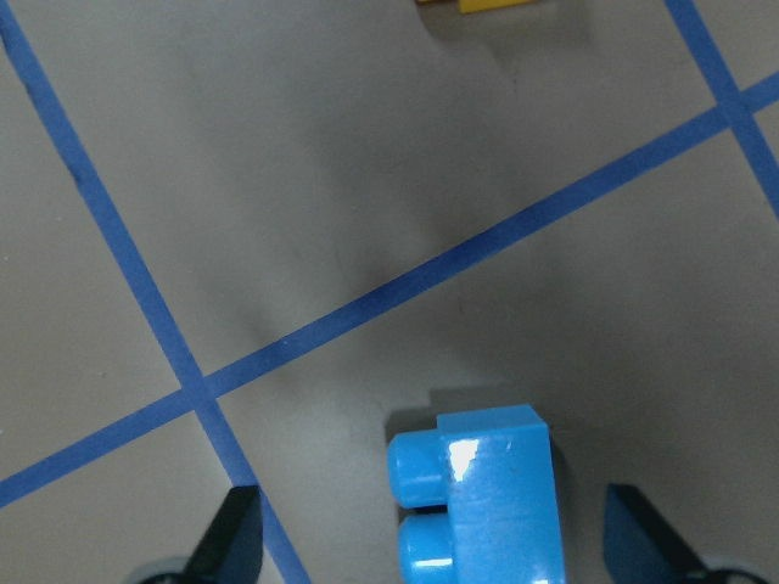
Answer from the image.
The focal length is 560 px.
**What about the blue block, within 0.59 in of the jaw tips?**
no

